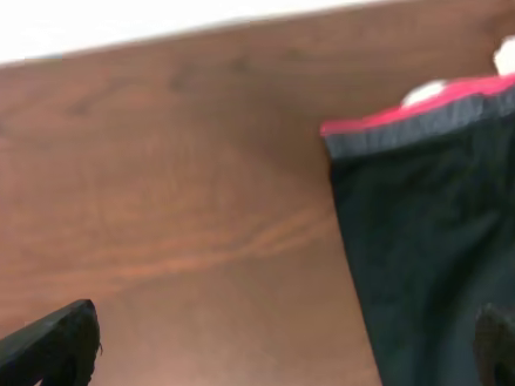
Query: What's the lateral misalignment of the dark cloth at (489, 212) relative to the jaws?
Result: Right by 0.247 m.
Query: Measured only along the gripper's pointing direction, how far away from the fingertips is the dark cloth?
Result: Around 0.338 m.
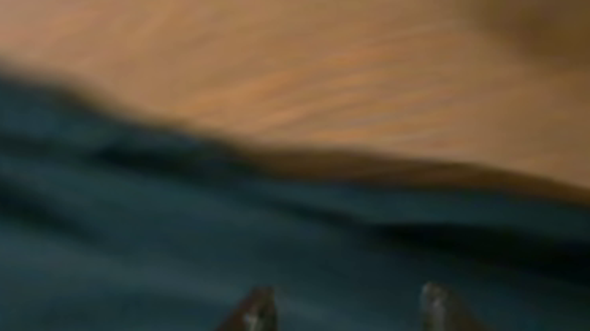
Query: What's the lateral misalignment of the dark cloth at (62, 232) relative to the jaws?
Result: Left by 0.151 m.
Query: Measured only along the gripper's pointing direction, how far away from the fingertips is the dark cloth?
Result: Around 0.152 m.
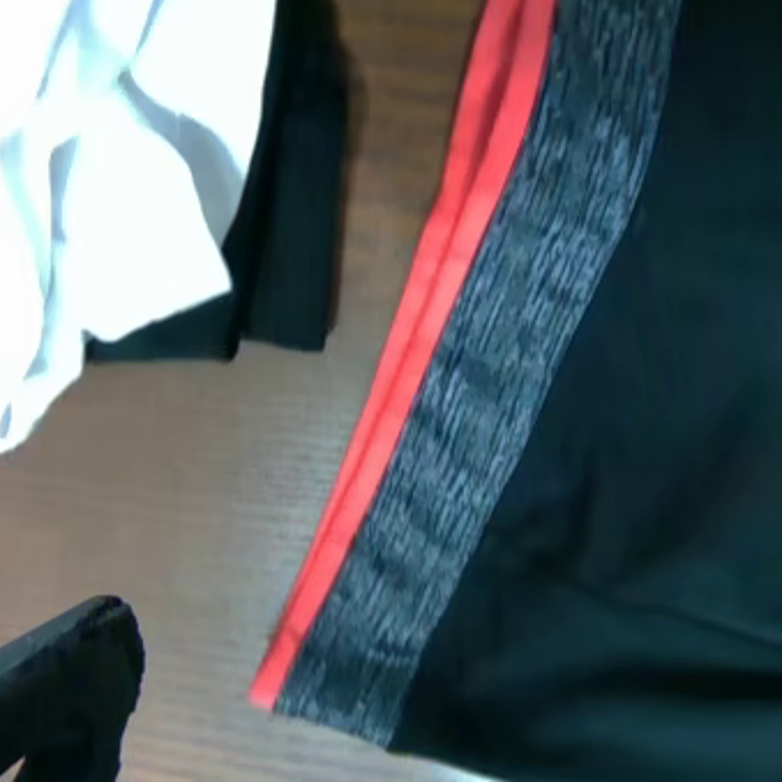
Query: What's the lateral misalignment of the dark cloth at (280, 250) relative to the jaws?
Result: Left by 0.059 m.
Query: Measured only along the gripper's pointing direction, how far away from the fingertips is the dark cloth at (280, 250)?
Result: Around 0.130 m.
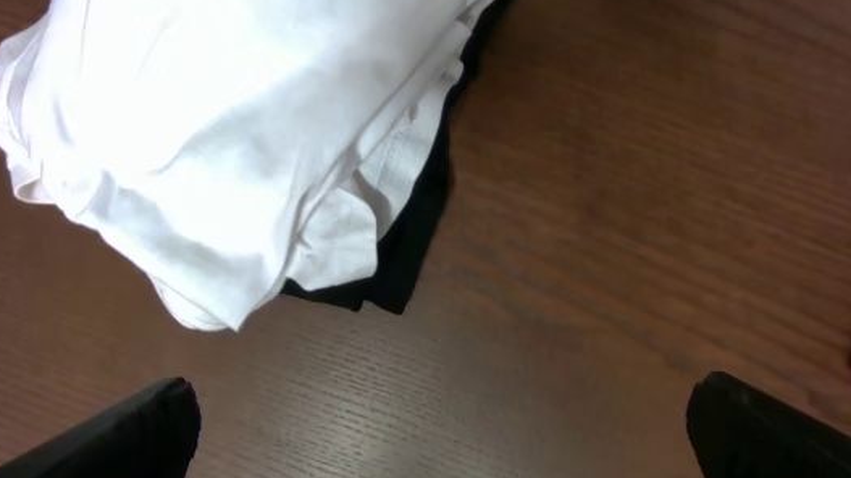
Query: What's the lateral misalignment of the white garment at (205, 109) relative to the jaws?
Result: Left by 0.100 m.
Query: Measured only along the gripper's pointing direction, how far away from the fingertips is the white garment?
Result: Around 0.147 m.
